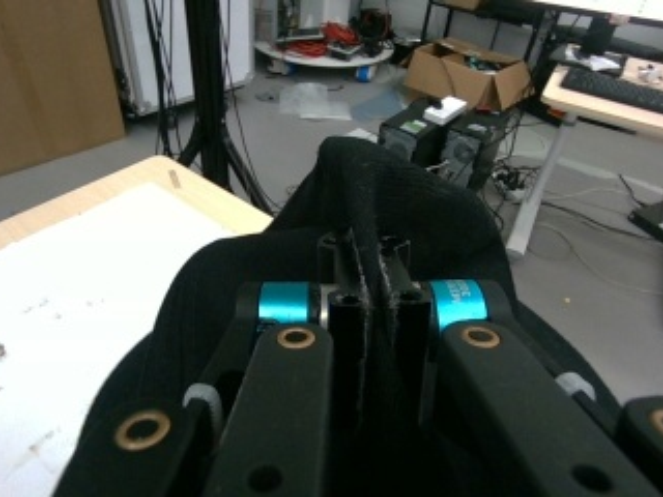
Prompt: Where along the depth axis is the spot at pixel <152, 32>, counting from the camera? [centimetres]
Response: 127.5 centimetres.

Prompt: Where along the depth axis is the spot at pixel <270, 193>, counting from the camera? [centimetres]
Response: 196.2 centimetres.

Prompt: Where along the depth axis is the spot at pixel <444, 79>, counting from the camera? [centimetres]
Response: 259.0 centimetres.

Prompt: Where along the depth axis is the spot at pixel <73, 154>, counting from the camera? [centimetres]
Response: 205.4 centimetres.

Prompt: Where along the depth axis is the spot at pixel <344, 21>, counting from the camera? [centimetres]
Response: 299.2 centimetres.

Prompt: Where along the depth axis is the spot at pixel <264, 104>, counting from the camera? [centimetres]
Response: 261.6 centimetres.

